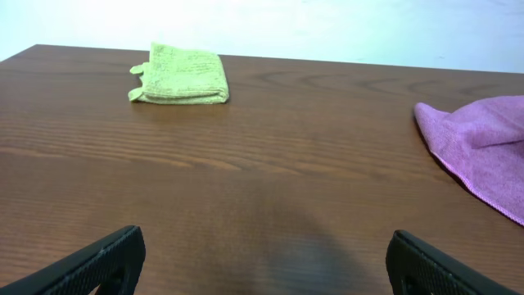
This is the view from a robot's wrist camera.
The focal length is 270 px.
[request] What's the left-right separation from the fingertips to the green cloth at (x=182, y=76)? Use inches. Number only. Count right as positive.
[reply] -5.2
[request] What's the left-right separation from the fingertips to the mauve cloth at (x=473, y=136)? Use inches. Number only. Use signs: + is right.
[reply] +12.0
[request] How much farther forward along the approach axis is the green cloth at (x=182, y=76) than the fingertips? Use inches. Number only.
[reply] 14.6
[request] Along the direction of approach, how far does the mauve cloth at (x=473, y=136) lie ahead of the tips? Use inches. Number only.
[reply] 11.0
